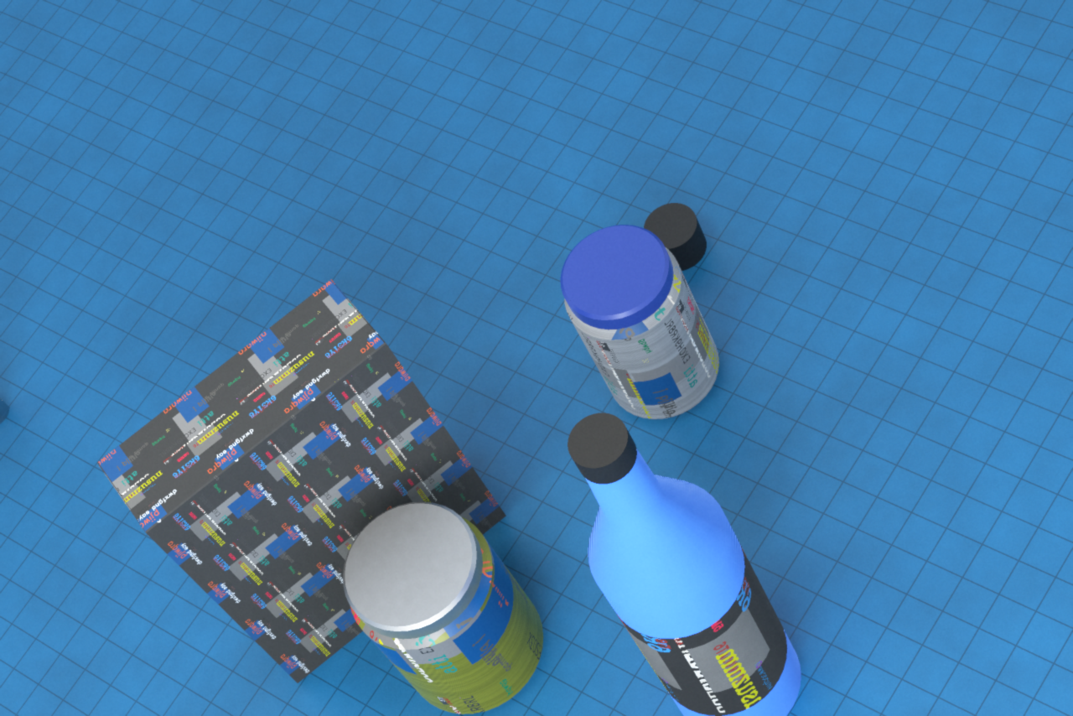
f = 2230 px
how far away is the spot at (537, 191) from the spot at (650, 373)
(A) 0.36 meters (B) 0.23 meters (C) 0.56 meters
B
Estimate the true distance between the cap located at (678, 233) and the jar located at (639, 321).
(A) 0.15 meters (B) 0.24 meters
A
What is the direct line distance between the bottle located at (681, 583) and the spot at (847, 692)?
(A) 0.20 meters (B) 0.44 meters (C) 0.09 meters
A
